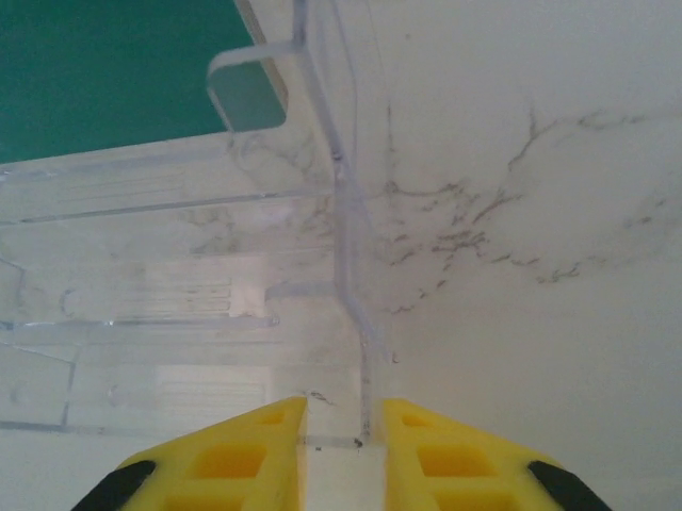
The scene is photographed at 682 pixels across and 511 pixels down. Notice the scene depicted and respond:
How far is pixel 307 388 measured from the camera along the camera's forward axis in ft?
0.40

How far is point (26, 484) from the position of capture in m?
0.14

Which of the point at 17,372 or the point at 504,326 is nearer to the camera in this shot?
the point at 504,326

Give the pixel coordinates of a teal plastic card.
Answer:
(113,75)

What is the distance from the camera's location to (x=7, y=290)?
15.3 centimetres

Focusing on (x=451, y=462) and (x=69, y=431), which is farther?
(x=69, y=431)

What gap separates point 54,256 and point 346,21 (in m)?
0.13

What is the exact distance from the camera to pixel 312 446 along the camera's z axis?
117mm

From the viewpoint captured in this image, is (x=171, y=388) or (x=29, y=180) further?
(x=29, y=180)

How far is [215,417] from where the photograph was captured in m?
0.13

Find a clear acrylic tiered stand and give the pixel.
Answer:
(192,278)

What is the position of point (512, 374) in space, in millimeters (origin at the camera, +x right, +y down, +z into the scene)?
(44, 30, 108)

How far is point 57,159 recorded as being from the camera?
15.8 centimetres

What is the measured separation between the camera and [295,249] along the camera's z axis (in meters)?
0.13

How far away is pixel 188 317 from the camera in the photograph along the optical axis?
134 millimetres

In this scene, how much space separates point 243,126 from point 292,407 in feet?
0.31

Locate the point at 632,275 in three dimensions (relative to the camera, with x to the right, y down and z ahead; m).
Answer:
(0.074, 0.004, 0.106)

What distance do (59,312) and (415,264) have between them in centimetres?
12.4

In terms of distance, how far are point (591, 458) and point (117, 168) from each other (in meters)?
0.17
